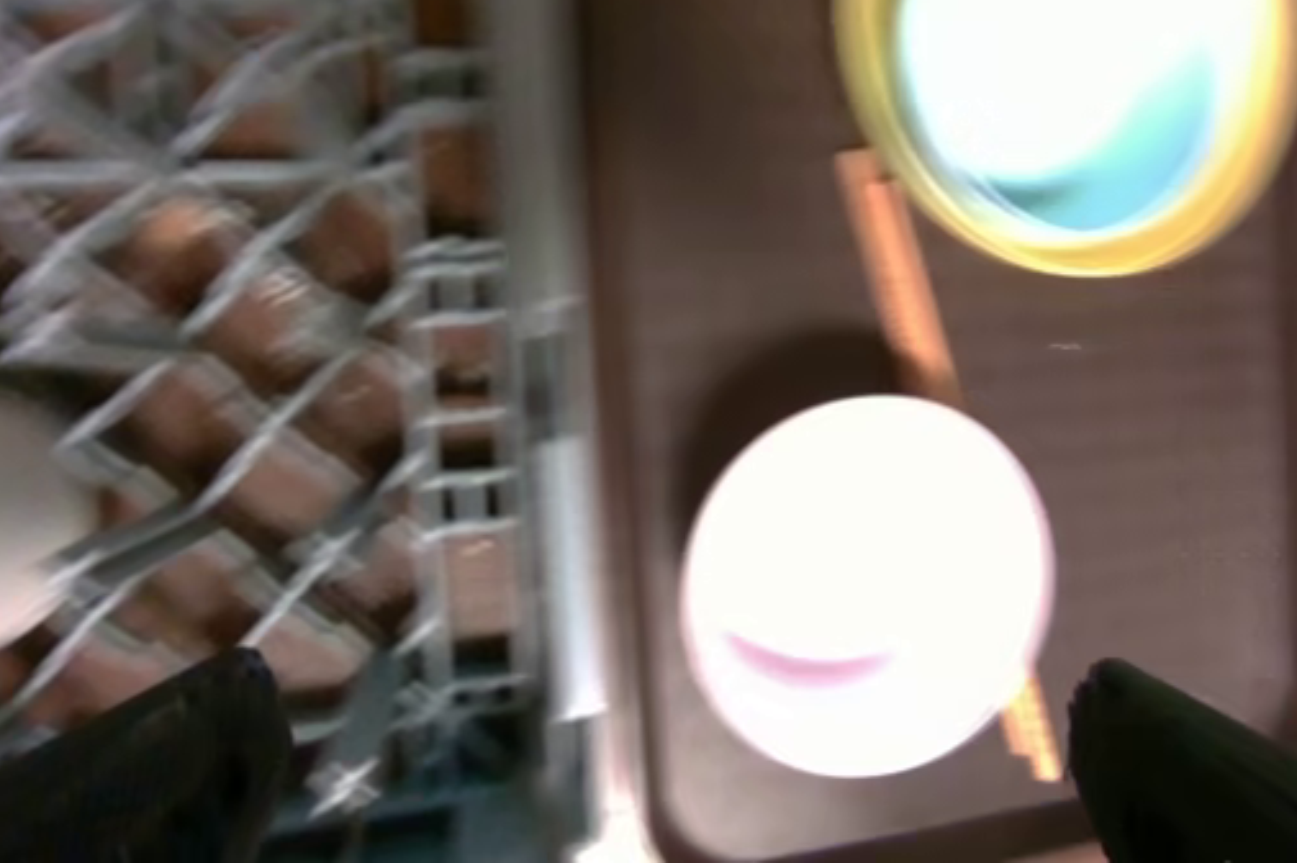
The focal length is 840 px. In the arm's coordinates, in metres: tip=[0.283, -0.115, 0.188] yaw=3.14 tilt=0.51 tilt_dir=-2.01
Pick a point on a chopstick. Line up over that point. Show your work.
Chopstick: at (879, 211)
Spot straight below the gripper: (572, 547)
Gap right in the image ≈ 0.120 m
Gap up in the image ≈ 0.103 m
Image right, in the arm's axes = (cos(yaw), sin(yaw)) = (cos(3.14), sin(3.14)) = (-1.000, 0.002)
Image up, in the arm's axes = (-sin(yaw), cos(yaw)) = (-0.002, -1.000)
Move = gap right · image right + gap up · image up = 0.120 · (-1.000, 0.002) + 0.103 · (-0.002, -1.000) = (-0.120, -0.103) m
Target = tip + move = (0.283, -0.115) + (-0.120, -0.103) = (0.163, -0.218) m
Distance to move = √((-0.120)² + (-0.103)²) = 0.158 m
Lined up before moving (within 0.02 m)? 0.158 ≥ 0.02, so no
